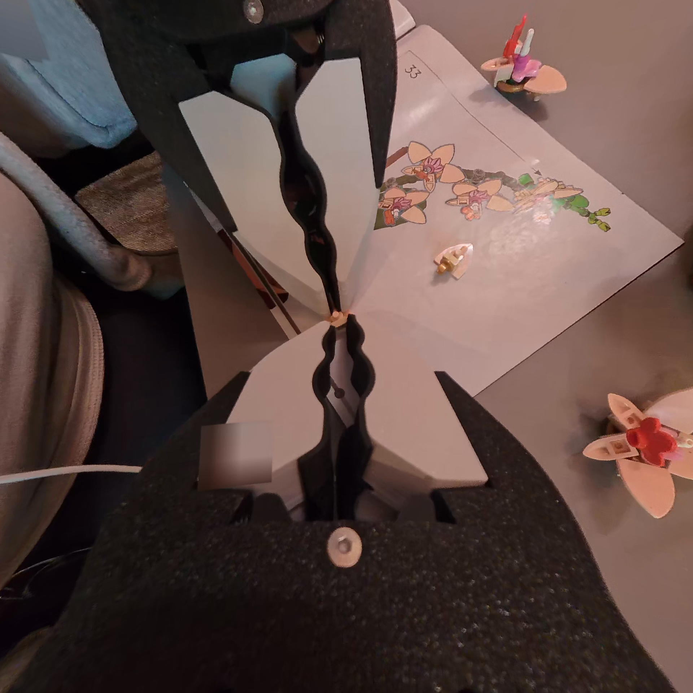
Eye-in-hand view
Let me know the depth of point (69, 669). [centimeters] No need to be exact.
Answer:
4 cm
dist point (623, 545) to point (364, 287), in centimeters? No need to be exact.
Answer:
15 cm
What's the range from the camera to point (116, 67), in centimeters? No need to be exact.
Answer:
9 cm
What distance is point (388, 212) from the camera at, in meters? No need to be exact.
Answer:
0.16 m
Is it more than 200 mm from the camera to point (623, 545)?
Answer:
no
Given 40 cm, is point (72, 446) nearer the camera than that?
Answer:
yes
